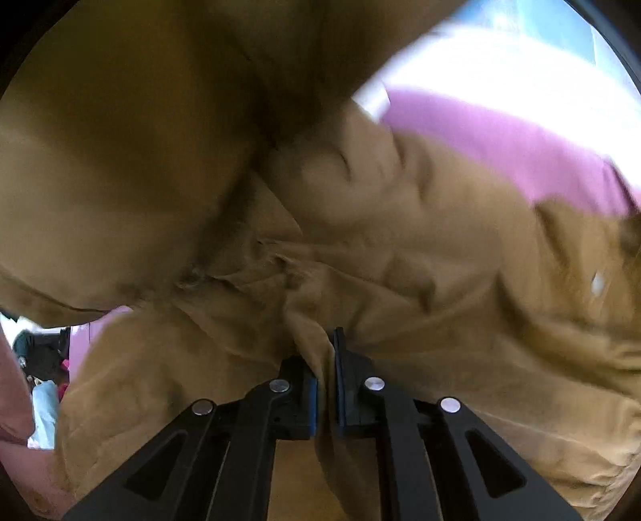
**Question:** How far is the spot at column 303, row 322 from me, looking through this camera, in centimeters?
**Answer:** 9.9

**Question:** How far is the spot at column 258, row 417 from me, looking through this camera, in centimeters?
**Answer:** 6.2

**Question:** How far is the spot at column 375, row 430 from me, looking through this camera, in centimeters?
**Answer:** 6.5

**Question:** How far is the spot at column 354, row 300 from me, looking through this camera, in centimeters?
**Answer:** 11.4

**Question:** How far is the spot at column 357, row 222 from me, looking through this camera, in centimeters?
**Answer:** 12.4

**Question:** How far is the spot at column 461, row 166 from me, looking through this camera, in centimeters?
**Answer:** 13.1

